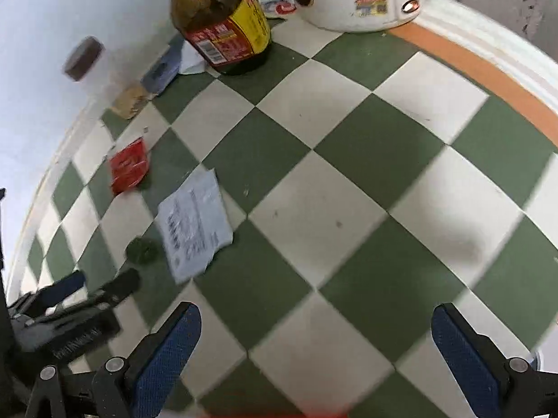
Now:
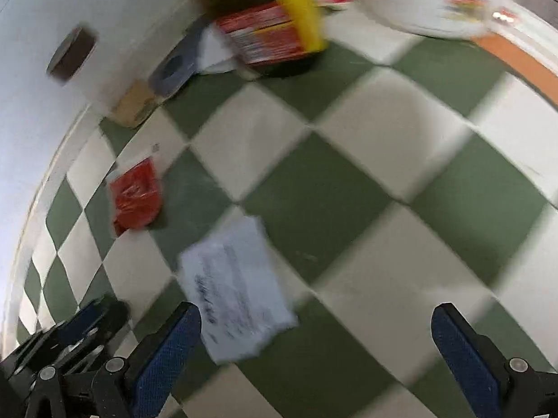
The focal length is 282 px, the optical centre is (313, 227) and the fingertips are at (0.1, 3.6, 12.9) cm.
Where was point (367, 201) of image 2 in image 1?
[292, 154]
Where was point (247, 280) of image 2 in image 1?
[203, 215]
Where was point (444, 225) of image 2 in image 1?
[349, 167]
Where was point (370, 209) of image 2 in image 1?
[294, 159]
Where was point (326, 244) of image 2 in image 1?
[261, 185]
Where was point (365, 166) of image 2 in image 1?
[292, 130]
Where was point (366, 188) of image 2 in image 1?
[292, 145]
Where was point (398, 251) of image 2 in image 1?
[313, 186]
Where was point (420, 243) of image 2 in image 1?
[330, 179]
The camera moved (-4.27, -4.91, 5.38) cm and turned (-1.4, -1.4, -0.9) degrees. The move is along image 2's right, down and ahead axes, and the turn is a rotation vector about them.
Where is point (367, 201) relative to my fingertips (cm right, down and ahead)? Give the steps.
Match in image 1: (292, 154)
Lens distortion: small
With the camera's turn undone = (292, 154) rotated by (1.4, 1.4, 0.9) degrees = (300, 146)
Disparity in x = 300 - 367 = -67 px
Pixels from centre = 300 - 313 = -13 px
Depth = (focal length · move right - pixels from centre · move ahead) / disparity = (282 · (-4.27) - (-13) · 5.38) / (-67) = (-1204.14 - (-69.94)) / (-67) = -1134.2 / (-67) = 16.9 cm
Right of the camera = (x - centre x) · depth / focal length = (367 - 313) · 16.9 / 282 = 3.2 cm
Down from the camera = (y - centre y) · depth / focal length = (201 - 227) · 16.9 / 282 = -1.6 cm
From the fingertips = (right, down, depth) - fingertips = (3.2, -1.6, 16.9) - (0.1, 3.6, 12.9) = (3.1, -5.2, 4.0) cm
If I closed now, would that point be between the fingertips? no
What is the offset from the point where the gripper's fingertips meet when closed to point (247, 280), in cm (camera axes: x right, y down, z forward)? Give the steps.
Match in image 1: (203, 215)
Lens distortion: small
With the camera's turn undone = (203, 215) rotated by (1.4, 1.4, 0.9) degrees = (211, 207)
Disparity in y = 207 - 280 = -73 px
Pixels from centre = 207 - 227 = -20 px
Depth = (focal length · move down - pixels from centre · move ahead) / disparity = (282 · (-4.91) - (-20) · 5.38) / (-73) = (-1384.62 - (-107.6)) / (-73) = -1277.02 / (-73) = 17.5 cm
Right of the camera ≈ -4.2 cm
Down from the camera ≈ 3.4 cm
From the fingertips = (right, down, depth) - fingertips = (-4.2, 3.4, 17.5) - (0.1, 3.6, 12.9) = (-4.3, -0.2, 4.6) cm
If I closed now, would that point be between the fingertips? no
